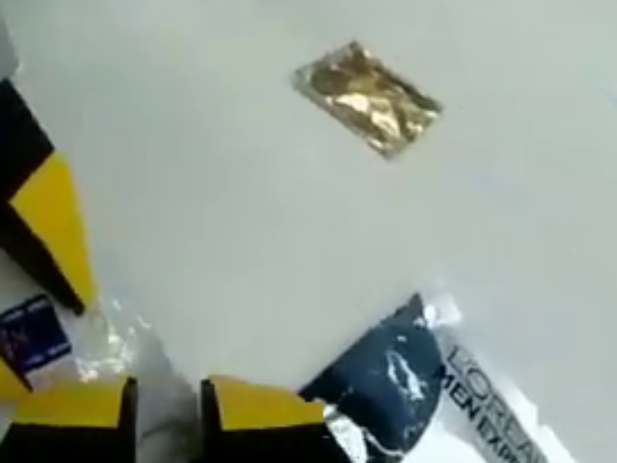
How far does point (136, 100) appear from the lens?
189 millimetres

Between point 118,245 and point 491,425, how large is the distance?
0.147m

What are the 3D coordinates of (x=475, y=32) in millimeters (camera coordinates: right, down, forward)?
(134, -141, 326)

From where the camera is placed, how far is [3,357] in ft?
0.337

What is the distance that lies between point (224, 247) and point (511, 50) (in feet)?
0.945

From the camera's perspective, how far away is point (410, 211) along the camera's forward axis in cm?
20.2

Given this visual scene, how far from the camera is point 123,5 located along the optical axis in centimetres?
22.6

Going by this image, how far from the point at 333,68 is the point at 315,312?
5.41 inches

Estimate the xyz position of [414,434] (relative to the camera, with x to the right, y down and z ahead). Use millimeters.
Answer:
(38, 65, 143)

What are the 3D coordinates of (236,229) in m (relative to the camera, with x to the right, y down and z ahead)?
(-0.026, -0.001, 0.170)

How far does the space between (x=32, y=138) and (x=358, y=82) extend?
0.178 m

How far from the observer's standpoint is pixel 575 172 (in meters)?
0.264

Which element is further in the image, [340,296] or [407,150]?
[407,150]

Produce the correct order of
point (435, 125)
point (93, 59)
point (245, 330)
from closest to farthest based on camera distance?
point (245, 330)
point (93, 59)
point (435, 125)

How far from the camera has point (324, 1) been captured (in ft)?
0.935

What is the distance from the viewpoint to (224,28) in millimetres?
237

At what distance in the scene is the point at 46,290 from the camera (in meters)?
0.129

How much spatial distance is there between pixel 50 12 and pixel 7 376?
199mm

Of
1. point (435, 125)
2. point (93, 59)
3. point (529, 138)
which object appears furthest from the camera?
point (529, 138)

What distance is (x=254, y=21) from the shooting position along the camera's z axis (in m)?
0.248

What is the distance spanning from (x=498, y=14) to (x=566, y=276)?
0.849 feet

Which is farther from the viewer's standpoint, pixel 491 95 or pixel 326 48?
pixel 491 95

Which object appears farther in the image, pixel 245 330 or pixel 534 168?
pixel 534 168
